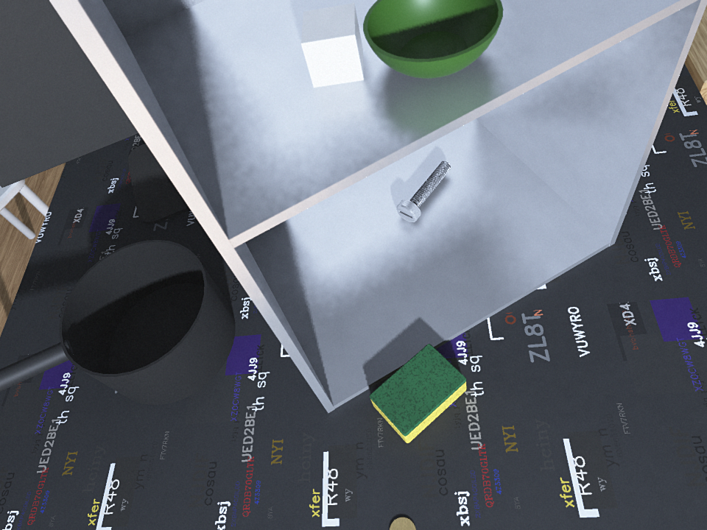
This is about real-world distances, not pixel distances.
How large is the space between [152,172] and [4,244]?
159.3 cm

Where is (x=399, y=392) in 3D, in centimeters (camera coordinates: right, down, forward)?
(4.7, 13.0, 56.0)

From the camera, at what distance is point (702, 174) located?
676 mm

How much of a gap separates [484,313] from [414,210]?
155 millimetres

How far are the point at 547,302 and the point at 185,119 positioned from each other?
432 mm

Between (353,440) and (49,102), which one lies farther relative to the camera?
(49,102)

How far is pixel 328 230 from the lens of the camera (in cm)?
71.9

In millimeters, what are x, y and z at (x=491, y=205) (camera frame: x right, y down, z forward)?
(175, -75, 695)

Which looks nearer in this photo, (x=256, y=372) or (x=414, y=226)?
(x=256, y=372)

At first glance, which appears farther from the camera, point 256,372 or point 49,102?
point 49,102

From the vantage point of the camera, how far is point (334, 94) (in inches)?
15.26

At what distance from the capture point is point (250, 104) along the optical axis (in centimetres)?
39.8

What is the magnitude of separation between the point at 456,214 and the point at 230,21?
1.182 ft

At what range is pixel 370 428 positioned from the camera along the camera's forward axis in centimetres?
57.7

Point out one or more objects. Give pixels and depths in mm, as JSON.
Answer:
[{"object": "block", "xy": [333, 45], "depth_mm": 367}, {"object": "sponge", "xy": [418, 392], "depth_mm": 557}]

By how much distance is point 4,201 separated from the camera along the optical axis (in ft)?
4.987

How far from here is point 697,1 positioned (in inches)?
15.38

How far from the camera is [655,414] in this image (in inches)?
21.12
